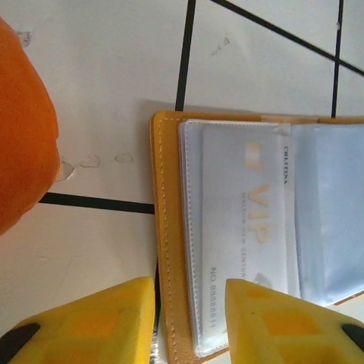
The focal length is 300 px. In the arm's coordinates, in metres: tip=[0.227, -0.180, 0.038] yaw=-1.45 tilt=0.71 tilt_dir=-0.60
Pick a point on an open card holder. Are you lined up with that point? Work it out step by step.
Open card holder: pixel (168, 228)
Going straight down, the gripper lands at: (151, 273)
Error right in the picture ~ 0.005 m
Error up in the picture ~ 0.018 m
Picture right, in the arm's axes = (cos(yaw), sin(yaw)) = (cos(-1.45), sin(-1.45)) = (0.121, -0.993)
Picture up, in the arm's axes = (-sin(yaw), cos(yaw)) = (0.993, 0.121)
Move = error right * picture right + error up * picture up = 0.005 * (0.121, -0.993) + 0.018 * (0.993, 0.121) = (0.018, -0.003) m
New position = tip + move = (0.227, -0.180) + (0.018, -0.003) = (0.245, -0.183) m
Length of the move = sqrt(0.018**2 + (-0.003)**2) = 0.018 m
Lined up (within 0.02 m)? 0.018 < 0.02, so yes
